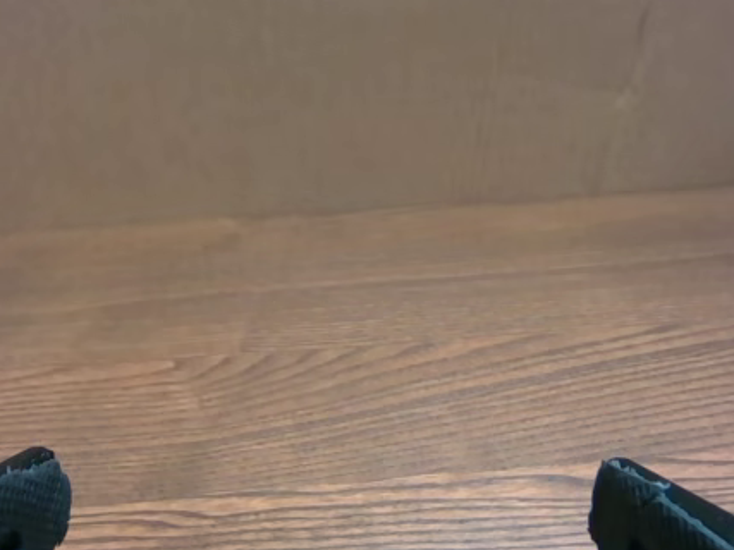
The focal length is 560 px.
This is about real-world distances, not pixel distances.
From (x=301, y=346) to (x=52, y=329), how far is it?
201mm

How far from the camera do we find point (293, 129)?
1.836 ft

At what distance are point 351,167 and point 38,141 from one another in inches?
12.34

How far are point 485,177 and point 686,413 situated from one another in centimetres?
34.0

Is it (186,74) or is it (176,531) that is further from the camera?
(186,74)

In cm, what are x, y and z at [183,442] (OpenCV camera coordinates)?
(-10.9, 9.9, 32.2)

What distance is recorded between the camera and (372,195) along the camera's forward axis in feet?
2.014

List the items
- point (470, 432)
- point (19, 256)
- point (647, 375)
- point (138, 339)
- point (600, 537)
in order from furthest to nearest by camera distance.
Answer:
1. point (19, 256)
2. point (138, 339)
3. point (647, 375)
4. point (470, 432)
5. point (600, 537)

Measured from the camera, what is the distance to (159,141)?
0.546m

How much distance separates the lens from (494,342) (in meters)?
0.409

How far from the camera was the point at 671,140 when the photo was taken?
63.0 cm

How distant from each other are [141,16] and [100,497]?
0.402 metres

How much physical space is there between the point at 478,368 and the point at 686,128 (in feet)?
1.388

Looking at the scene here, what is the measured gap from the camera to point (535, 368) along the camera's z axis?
1.259 ft

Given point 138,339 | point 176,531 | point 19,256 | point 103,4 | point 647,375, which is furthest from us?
point 19,256

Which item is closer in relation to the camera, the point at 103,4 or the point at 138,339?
the point at 138,339

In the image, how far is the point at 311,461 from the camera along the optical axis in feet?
1.019

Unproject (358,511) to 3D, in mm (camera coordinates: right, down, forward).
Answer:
(-5, 121, 283)

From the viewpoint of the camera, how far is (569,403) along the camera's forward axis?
355mm

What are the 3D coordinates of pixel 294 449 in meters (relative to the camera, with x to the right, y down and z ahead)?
(-0.042, 0.101, 0.319)

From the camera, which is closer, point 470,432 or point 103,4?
point 470,432

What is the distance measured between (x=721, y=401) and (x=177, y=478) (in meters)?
0.330

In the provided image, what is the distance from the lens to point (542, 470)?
1.012 feet
